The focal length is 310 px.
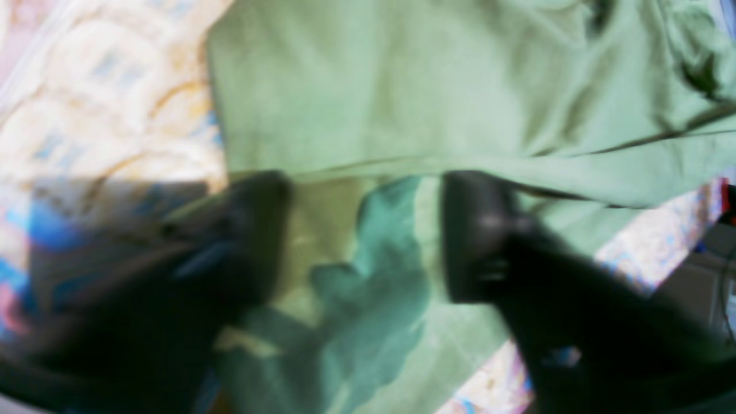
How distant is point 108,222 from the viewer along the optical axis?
0.284 feet

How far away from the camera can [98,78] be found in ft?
0.269

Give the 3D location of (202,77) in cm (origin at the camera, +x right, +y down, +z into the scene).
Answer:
(-5.2, -4.0, 9.4)

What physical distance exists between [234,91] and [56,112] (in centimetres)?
4.4

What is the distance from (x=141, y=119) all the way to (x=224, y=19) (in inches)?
1.48

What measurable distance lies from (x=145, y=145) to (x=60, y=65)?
1.02 inches

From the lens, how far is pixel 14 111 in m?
0.075

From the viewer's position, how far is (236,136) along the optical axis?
0.305 feet

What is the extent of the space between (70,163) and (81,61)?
0.088 ft

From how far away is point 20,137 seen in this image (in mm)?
76

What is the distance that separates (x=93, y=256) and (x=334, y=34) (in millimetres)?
95

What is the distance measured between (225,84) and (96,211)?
5.0 centimetres

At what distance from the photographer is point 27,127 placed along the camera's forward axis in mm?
76

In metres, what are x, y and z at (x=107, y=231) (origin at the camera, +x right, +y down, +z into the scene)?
(-0.075, 0.006, 0.087)

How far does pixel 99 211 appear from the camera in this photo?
0.280 ft

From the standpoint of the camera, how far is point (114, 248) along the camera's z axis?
8.7 cm

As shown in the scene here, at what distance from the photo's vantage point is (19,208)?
7.7 cm

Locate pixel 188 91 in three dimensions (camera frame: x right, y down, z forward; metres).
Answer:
(-0.056, -0.036, 0.093)
